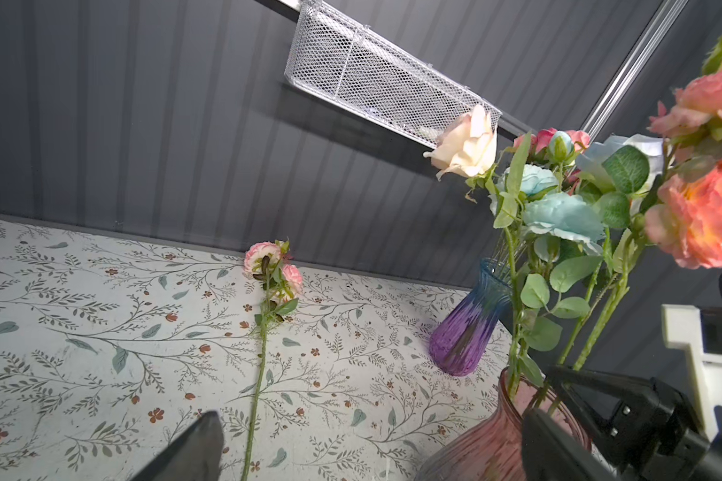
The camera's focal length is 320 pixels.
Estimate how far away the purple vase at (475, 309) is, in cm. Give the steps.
Actual size ≈ 23.0 cm
Opposite edges: (443, 370), (500, 264)
Size in pixels = √((500 - 443)² + (370 - 264)²) = 120 px
Distance = focal length · actual size / size in pixels = 320 · 23.0 / 120 = 61.3 cm
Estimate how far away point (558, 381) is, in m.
0.303
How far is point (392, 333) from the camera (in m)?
0.675
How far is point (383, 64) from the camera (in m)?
0.568
